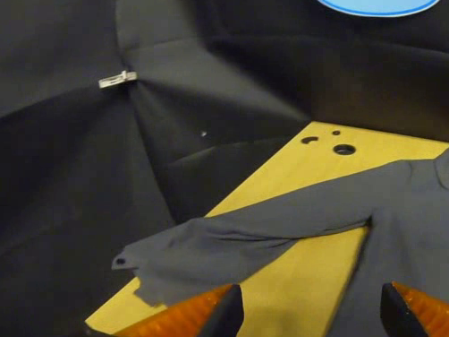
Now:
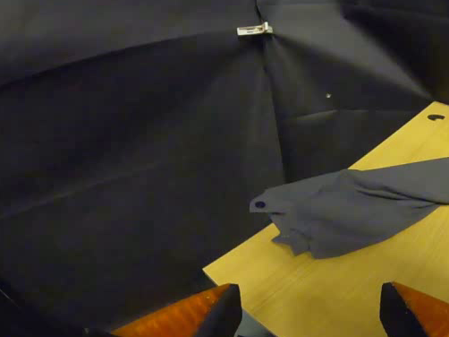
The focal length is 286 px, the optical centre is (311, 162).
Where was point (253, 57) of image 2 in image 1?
[122, 107]
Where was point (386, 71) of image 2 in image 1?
[256, 99]
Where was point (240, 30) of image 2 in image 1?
[102, 83]
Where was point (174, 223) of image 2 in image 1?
[85, 278]
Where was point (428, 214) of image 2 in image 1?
[284, 252]
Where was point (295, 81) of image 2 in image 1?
[166, 123]
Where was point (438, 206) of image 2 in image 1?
[295, 242]
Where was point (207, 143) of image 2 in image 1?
[93, 198]
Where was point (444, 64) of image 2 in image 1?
[311, 83]
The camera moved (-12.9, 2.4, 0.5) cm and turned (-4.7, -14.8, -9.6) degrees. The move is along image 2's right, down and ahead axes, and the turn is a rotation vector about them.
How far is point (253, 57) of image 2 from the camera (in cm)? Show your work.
Match in image 1: (122, 107)
Lens distortion: too large to triangulate
Estimated depth ≈ 66.2 cm
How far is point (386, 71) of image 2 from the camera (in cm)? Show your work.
Match in image 1: (256, 99)
Lens distortion: too large to triangulate
Estimated depth ≈ 74.8 cm
